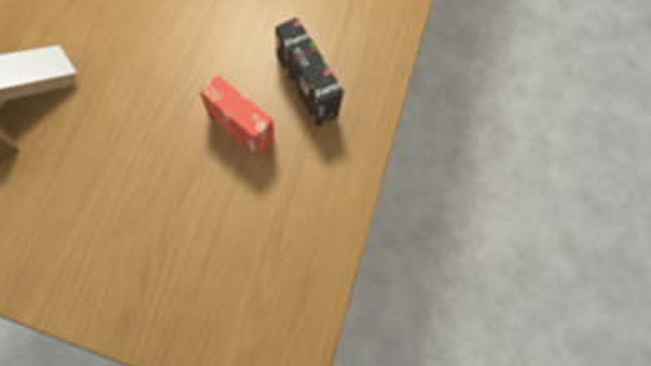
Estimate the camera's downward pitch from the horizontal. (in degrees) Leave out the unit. 73
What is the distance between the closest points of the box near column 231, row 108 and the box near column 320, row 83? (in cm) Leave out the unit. 5
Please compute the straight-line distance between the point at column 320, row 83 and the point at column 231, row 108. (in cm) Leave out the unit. 9
